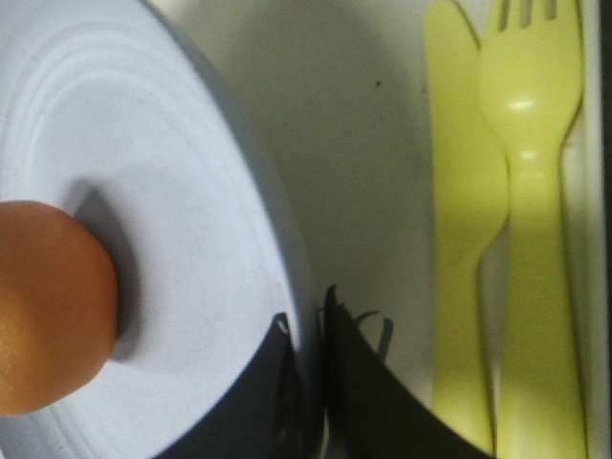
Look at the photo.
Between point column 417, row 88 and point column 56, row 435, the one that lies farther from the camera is point column 56, row 435.
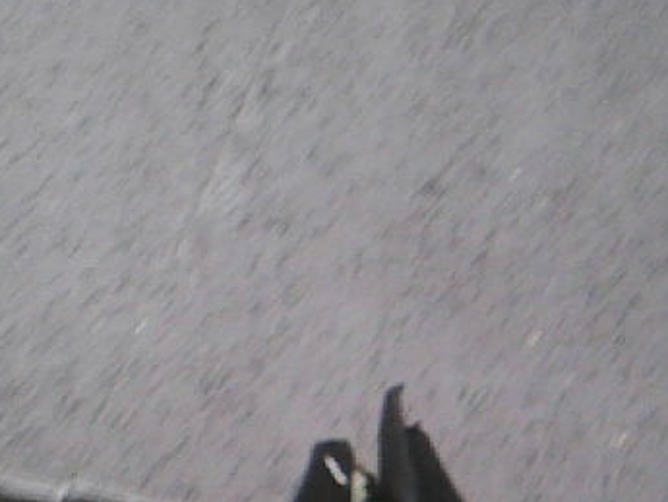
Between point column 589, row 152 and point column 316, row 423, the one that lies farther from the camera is point column 589, row 152.
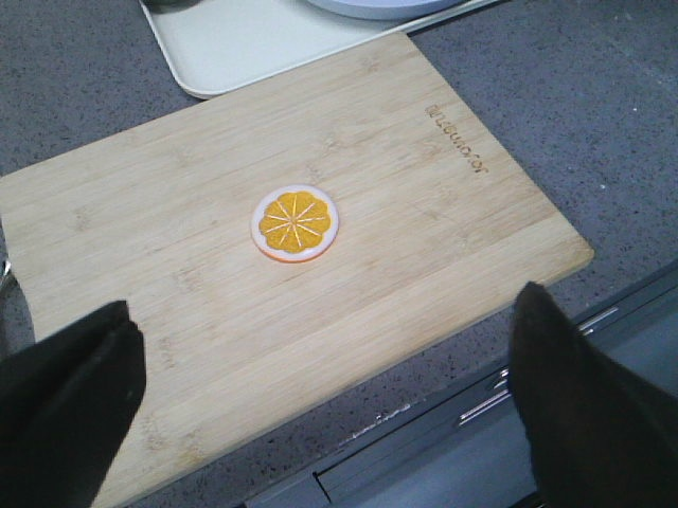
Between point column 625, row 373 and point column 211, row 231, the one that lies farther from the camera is point column 211, row 231.
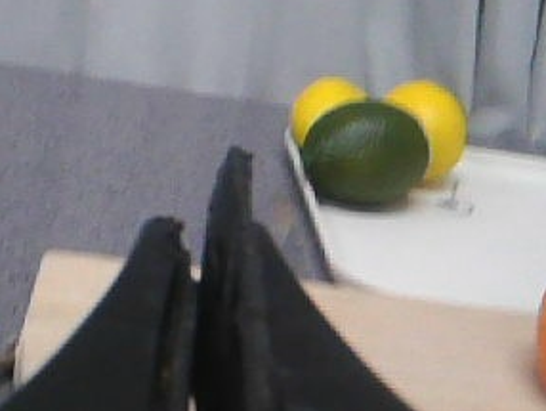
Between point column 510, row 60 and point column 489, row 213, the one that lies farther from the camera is point column 510, row 60.
